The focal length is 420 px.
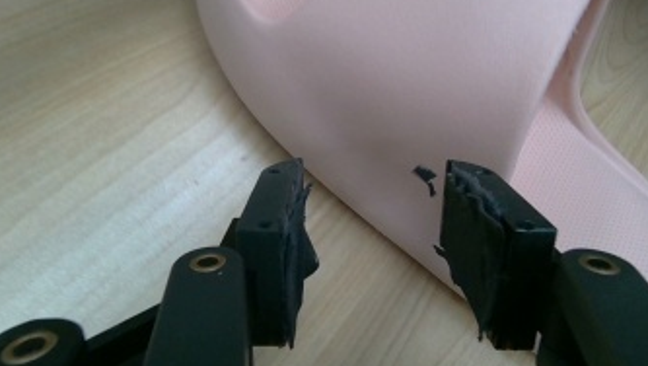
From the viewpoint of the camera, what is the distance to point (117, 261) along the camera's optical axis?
0.439 feet

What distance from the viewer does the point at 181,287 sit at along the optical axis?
0.218 ft

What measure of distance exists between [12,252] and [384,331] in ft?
0.398

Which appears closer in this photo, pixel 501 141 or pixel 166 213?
pixel 501 141

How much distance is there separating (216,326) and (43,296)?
3.79 inches

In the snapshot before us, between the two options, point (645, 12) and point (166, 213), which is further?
point (645, 12)

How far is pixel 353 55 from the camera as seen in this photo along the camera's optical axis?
127 mm

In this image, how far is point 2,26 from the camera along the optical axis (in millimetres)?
149

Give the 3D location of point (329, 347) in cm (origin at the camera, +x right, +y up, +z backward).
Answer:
(0.2, -5.6, -14.2)

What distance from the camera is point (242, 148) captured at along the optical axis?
0.519 feet

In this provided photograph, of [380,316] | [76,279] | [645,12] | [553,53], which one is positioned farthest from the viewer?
[645,12]

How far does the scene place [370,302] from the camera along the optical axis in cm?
15.2

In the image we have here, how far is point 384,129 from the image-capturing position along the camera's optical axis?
12.9 centimetres

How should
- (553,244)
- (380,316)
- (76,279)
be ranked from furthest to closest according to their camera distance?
(380,316) → (76,279) → (553,244)

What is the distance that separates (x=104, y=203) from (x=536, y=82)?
13.4 cm

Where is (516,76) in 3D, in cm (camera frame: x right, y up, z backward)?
(5.0, 2.8, -10.9)

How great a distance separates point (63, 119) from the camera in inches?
5.67

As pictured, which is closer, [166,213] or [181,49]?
[166,213]

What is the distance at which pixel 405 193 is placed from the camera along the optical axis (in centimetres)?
13.6

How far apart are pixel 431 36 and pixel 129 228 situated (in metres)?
0.110

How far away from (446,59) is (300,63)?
4.5cm

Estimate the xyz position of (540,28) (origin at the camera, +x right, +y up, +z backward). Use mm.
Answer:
(56, 40, -108)

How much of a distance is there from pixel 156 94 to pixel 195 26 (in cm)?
3.5
